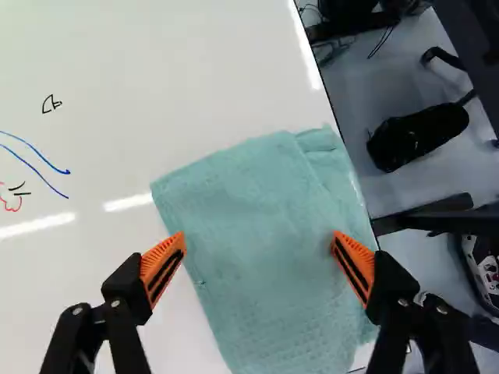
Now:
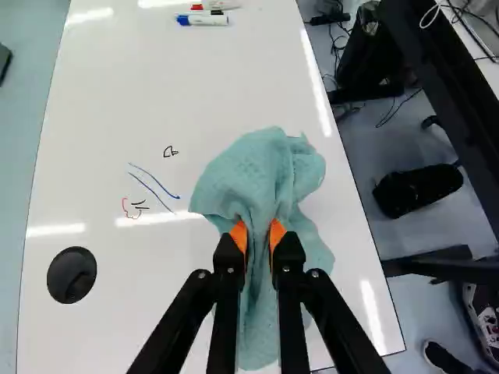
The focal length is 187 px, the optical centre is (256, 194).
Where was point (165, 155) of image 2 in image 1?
[45, 110]
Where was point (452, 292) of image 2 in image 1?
[451, 243]
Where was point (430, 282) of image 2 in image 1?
[427, 235]
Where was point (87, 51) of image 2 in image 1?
out of view
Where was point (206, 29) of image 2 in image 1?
out of view
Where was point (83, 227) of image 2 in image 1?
out of view
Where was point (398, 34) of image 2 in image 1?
out of view
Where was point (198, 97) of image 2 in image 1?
[86, 13]
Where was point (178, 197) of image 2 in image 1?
[67, 172]
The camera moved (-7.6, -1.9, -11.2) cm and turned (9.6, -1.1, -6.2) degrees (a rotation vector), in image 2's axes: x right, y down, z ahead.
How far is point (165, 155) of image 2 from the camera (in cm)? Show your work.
Same point in image 1: (45, 110)
Lens distortion: too large to triangulate
Depth by eye ≈ 35.8 cm
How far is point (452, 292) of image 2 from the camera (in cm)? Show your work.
Same point in image 1: (451, 243)
Lens distortion: too large to triangulate
Depth by eye ≈ 99.3 cm
